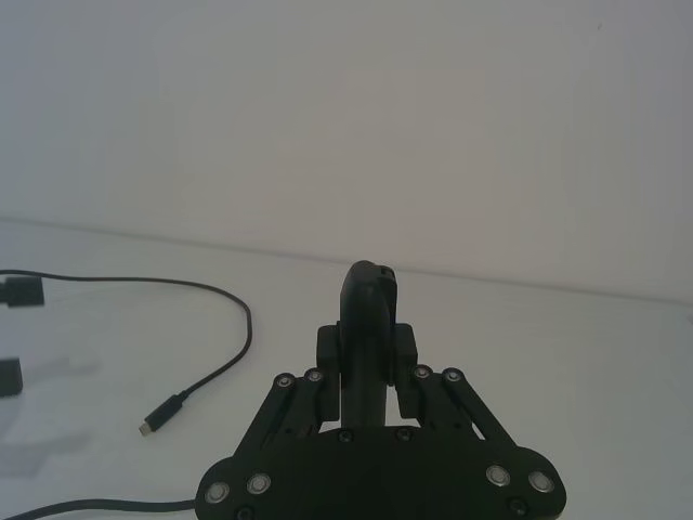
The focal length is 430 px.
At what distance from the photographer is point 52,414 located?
11.99 inches

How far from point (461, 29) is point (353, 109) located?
0.447ft

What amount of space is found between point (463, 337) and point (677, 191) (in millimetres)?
288

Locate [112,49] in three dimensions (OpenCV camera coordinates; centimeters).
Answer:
(-28.5, -25.4, 50.8)

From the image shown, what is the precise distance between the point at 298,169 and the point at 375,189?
98 mm

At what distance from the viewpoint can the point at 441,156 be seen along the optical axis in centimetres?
48.3

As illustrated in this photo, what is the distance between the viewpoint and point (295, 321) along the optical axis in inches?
16.25

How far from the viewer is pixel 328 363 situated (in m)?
0.155

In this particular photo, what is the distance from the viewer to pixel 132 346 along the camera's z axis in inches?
14.85

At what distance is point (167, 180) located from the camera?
0.575 metres

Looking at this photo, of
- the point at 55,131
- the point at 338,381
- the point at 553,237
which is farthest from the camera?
the point at 55,131

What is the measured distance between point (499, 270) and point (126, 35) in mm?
530

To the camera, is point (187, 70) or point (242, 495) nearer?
point (242, 495)

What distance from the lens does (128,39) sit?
0.498 meters

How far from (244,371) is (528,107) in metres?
0.383

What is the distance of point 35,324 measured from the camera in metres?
0.407

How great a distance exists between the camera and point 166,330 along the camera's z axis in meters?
0.399

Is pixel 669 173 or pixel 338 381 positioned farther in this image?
pixel 669 173

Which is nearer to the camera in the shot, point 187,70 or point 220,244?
point 187,70

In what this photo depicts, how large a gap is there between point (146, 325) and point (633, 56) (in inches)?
21.07

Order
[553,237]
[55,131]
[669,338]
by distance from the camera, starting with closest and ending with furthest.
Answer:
[669,338], [553,237], [55,131]

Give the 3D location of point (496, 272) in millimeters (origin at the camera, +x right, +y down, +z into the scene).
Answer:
(184, 16, 530)

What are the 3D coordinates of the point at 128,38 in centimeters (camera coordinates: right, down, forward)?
(-26.0, -26.2, 49.7)
